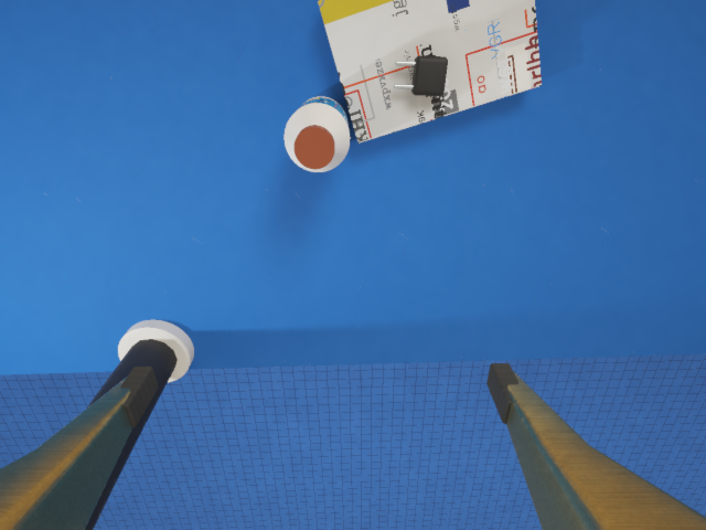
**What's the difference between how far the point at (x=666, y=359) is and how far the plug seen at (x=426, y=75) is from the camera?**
Approx. 43.9 inches

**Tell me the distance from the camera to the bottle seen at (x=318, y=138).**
Approx. 11.5 inches

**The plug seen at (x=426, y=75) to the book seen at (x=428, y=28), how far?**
Approx. 1.6 inches

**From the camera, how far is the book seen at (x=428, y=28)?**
Approx. 14.1 inches

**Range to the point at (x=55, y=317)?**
Approx. 20.1 inches

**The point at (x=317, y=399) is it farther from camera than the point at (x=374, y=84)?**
Yes

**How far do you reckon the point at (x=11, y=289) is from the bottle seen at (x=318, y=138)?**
Approx. 17.9 inches

